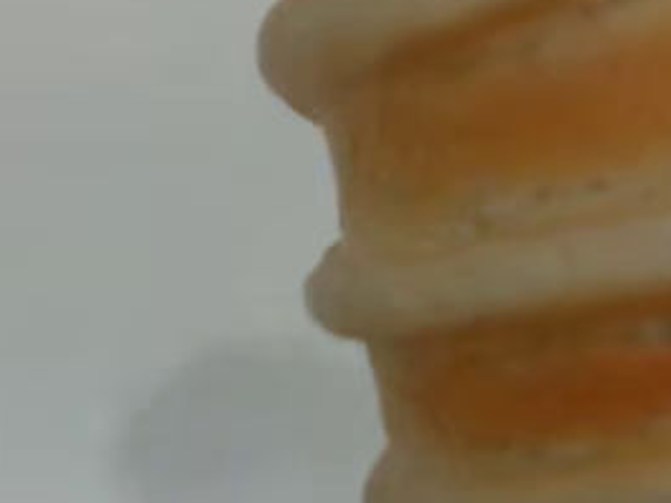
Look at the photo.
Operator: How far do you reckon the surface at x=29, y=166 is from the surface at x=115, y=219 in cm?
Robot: approximately 2.4 cm
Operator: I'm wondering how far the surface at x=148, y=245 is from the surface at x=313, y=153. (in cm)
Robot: approximately 4.6 cm
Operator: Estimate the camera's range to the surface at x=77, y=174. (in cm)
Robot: approximately 37.2 cm
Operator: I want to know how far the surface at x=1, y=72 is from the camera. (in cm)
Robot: approximately 37.9 cm
